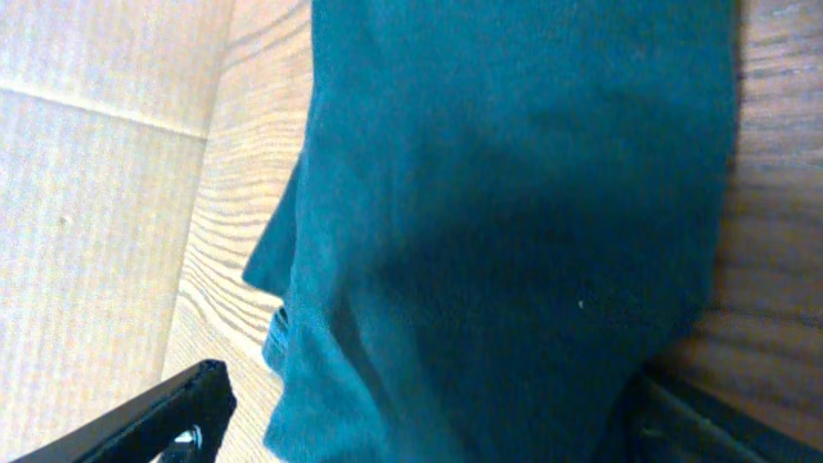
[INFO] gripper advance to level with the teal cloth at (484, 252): 16 mm.
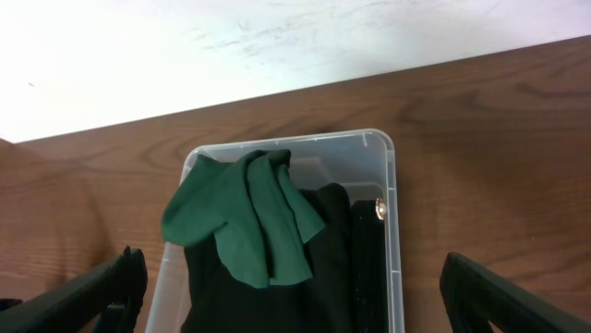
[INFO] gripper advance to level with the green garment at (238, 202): 204 mm.
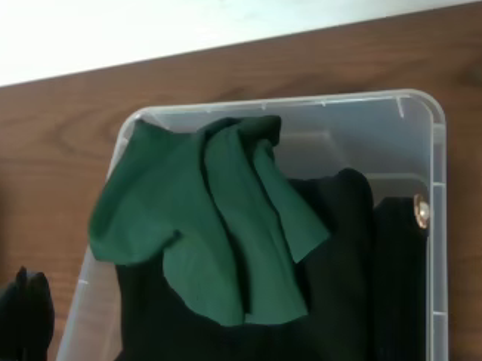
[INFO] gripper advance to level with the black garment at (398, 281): 175 mm.
